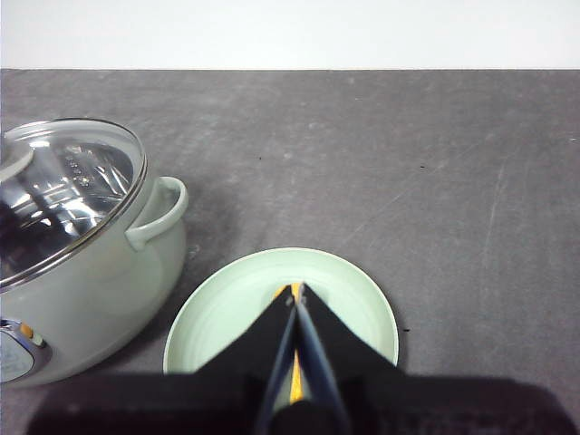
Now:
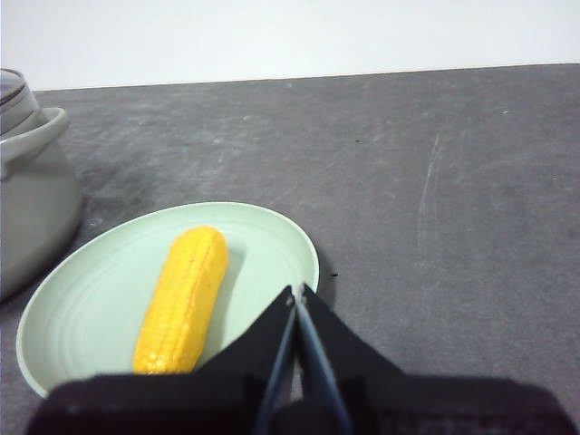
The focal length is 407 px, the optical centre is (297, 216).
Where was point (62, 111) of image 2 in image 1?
[183, 189]
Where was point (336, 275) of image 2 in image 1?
[408, 331]
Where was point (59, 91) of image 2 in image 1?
[125, 72]
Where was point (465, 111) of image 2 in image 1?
[531, 134]
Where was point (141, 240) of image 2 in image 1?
[240, 280]
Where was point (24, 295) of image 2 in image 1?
[152, 325]
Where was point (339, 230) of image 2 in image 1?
[408, 279]
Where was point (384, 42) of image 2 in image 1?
[452, 39]
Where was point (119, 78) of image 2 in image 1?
[182, 62]
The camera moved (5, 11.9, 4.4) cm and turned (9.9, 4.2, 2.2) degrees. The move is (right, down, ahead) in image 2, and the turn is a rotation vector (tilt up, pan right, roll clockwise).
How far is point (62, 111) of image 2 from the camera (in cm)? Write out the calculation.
Match in image 1: (183, 189)
Lens distortion: small
With the camera's turn undone = (183, 189) rotated by (-9.9, -4.2, -2.2) degrees = (150, 265)
Shift in y = 265 − 111 = 154 px
Pixels from centre = 265 − 216 = 49 px
Depth = (focal length × move down − pixels from centre × move ahead) ÷ shift = (407 × 11.9 − 49 × 4.4) ÷ 154 = (4843.3 − 215.6) ÷ 154 = 4627.7 ÷ 154 = 30.0 cm
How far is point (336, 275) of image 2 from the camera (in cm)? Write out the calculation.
Match in image 1: (408, 331)
Lens distortion: small
With the camera's turn undone = (408, 331) rotated by (-9.9, -4.2, -2.2) degrees = (389, 405)
Shift in y = 405 − 275 = 130 px
Pixels from centre = 405 − 216 = 189 px
Depth = (focal length × move down − pixels from centre × move ahead) ÷ shift = (407 × 11.9 − 189 × 4.4) ÷ 130 = (4843.3 − 831.6) ÷ 130 = 4011.7 ÷ 130 = 30.9 cm
